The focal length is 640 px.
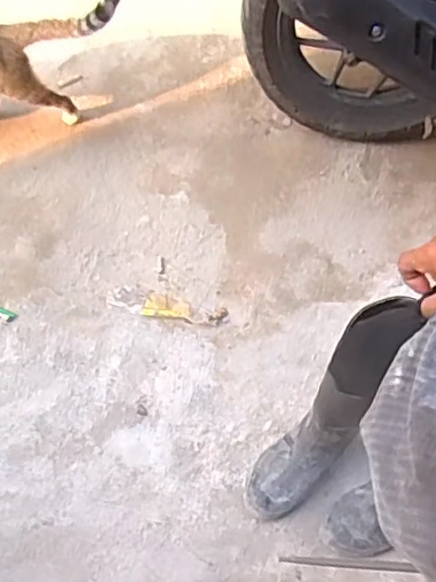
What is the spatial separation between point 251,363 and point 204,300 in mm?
150

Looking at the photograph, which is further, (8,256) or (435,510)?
(8,256)

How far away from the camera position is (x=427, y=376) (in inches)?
12.41

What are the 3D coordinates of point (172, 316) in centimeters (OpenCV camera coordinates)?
(-8.6, 5.3, 119.0)

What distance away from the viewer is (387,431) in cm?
33.1

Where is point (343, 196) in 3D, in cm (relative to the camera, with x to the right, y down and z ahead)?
(25.9, -18.9, 135.7)

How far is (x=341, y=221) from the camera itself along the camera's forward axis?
4.376 feet

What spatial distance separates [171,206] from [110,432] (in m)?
0.469

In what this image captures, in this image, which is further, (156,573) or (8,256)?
(8,256)

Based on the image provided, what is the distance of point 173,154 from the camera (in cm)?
132.2

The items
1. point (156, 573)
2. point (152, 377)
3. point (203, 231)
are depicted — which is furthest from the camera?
point (203, 231)

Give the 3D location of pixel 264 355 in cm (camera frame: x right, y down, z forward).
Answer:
(8.6, 12.4, 117.3)

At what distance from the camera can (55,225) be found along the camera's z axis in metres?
1.253

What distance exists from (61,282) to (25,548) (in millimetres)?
487

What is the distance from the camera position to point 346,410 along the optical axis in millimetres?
871

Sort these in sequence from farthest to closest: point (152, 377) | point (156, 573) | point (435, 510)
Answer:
point (152, 377) → point (156, 573) → point (435, 510)

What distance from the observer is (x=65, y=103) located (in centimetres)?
126.8

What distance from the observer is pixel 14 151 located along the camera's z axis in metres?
1.293

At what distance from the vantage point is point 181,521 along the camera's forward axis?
99.5 centimetres

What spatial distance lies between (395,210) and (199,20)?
0.702 m

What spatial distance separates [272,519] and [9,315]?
0.600 metres

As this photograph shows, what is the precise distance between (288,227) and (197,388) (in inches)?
15.41
